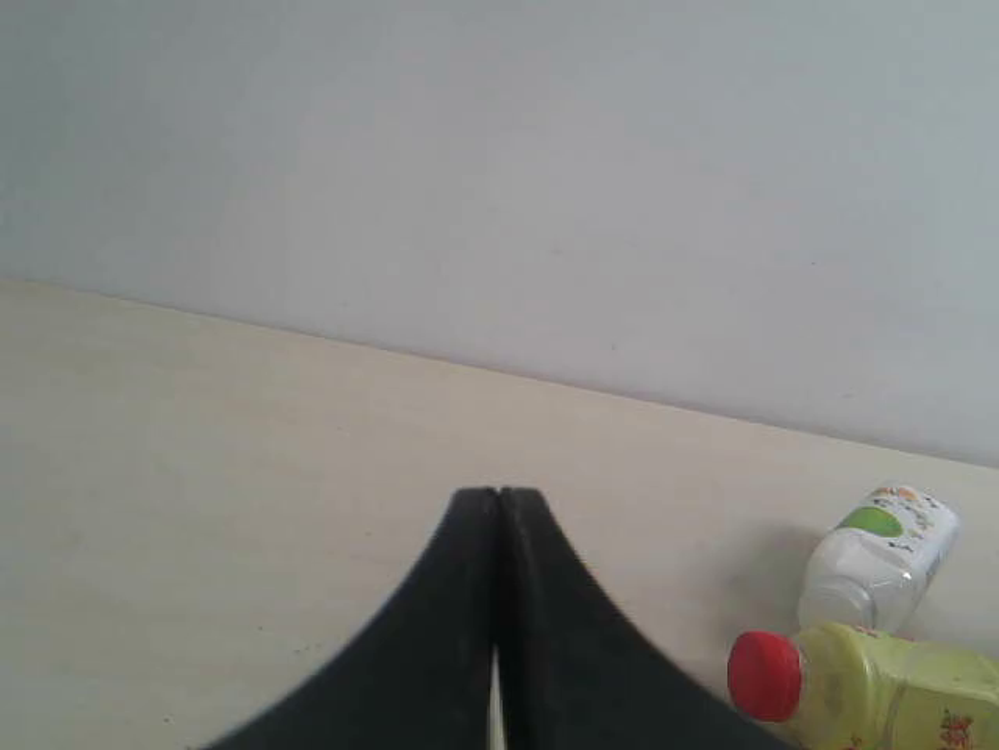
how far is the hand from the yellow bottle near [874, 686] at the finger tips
I estimate 0.312 m.
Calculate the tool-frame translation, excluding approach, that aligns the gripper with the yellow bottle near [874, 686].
Shift 0.169 m right and 0.198 m down.
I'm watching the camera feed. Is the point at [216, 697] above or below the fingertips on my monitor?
In the picture, the point at [216, 697] is below the fingertips.
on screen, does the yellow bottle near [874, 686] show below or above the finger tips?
The yellow bottle near [874, 686] appears below the finger tips in the photo.
